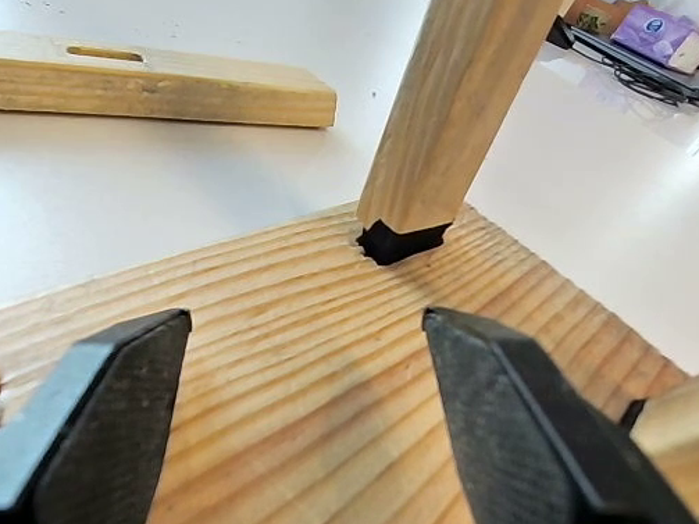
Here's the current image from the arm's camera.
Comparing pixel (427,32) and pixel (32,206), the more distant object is pixel (32,206).
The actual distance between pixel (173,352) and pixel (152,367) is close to 0.4 inches.
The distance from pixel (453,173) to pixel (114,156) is 5.6 inches.
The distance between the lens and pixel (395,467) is 4.0 inches.
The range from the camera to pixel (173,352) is 3.4 inches.
